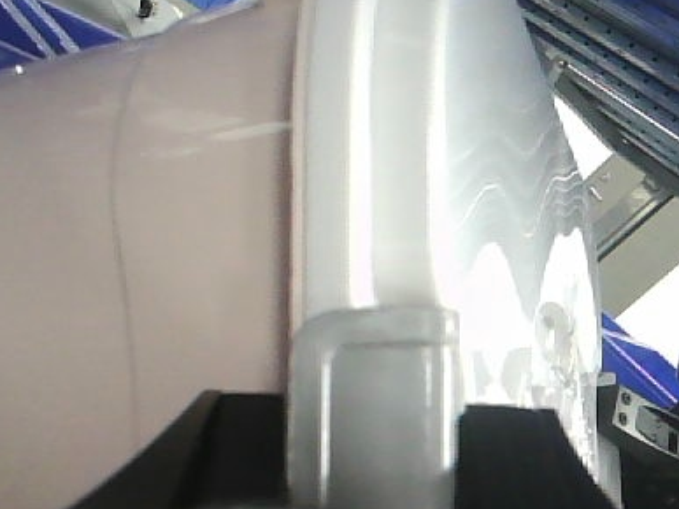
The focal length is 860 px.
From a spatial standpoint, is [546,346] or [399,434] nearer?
[399,434]

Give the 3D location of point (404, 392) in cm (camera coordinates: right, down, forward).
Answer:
(0.7, 1.6, 9.9)

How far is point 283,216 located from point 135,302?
3.3cm

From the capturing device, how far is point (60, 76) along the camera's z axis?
6.93 inches

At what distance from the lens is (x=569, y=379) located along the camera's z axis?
0.228 m

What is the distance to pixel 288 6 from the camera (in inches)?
5.74

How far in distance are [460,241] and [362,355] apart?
40 mm

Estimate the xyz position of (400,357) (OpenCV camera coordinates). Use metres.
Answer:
(0.007, 0.012, 0.100)

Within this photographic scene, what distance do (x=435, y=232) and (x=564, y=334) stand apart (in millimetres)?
123

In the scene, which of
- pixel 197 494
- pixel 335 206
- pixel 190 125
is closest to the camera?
pixel 197 494

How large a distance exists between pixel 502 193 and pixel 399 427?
0.084 meters

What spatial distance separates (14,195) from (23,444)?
0.046 metres

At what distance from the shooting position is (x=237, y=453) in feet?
0.327

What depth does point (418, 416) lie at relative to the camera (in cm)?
9.8

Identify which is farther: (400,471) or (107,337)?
(107,337)

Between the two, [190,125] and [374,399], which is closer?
[374,399]

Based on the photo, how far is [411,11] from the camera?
127 millimetres

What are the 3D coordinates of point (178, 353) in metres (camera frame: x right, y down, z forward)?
(-0.026, 0.016, 0.137)

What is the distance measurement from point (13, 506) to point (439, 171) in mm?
96

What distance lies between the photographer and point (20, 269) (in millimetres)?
158

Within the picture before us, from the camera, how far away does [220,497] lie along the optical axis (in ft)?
0.303

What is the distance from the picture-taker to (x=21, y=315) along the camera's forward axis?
0.511ft

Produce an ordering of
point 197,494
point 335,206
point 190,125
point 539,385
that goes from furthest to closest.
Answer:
1. point 539,385
2. point 190,125
3. point 335,206
4. point 197,494
